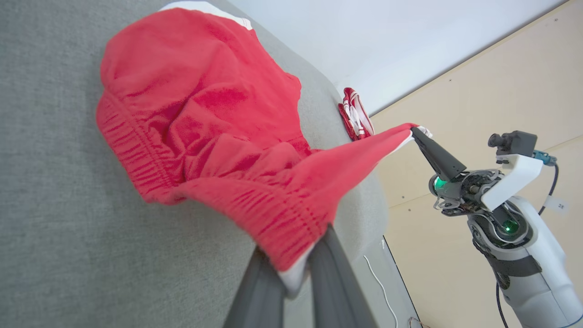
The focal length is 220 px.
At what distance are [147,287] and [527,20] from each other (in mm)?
1716

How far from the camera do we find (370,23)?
0.774 meters

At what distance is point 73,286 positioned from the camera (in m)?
0.104

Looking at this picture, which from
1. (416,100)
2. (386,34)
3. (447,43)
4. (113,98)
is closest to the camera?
(113,98)

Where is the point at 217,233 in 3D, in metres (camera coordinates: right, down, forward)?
(-0.056, 0.059, 0.173)

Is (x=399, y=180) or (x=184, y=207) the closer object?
(x=184, y=207)

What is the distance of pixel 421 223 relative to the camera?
4.345 feet

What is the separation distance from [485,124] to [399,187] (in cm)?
55.4

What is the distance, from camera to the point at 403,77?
116.3 cm

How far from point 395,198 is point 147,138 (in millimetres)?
1490

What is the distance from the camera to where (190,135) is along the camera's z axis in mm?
155

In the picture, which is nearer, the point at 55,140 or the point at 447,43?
the point at 55,140

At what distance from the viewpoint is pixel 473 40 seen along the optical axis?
1.039 meters

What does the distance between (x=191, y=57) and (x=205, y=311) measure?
190mm

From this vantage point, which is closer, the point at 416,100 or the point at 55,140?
the point at 55,140

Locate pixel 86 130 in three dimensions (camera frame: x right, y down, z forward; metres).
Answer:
(-0.122, -0.016, 0.131)

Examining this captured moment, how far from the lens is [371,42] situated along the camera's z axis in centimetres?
86.1

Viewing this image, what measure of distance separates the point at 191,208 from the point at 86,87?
0.342 feet

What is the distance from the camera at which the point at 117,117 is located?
0.442ft

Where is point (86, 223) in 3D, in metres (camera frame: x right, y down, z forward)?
(-0.109, 0.036, 0.116)

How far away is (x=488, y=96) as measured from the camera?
1092 mm

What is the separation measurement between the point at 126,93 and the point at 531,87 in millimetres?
1525

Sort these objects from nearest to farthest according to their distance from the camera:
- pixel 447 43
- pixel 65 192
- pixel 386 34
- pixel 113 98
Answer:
pixel 65 192, pixel 113 98, pixel 386 34, pixel 447 43
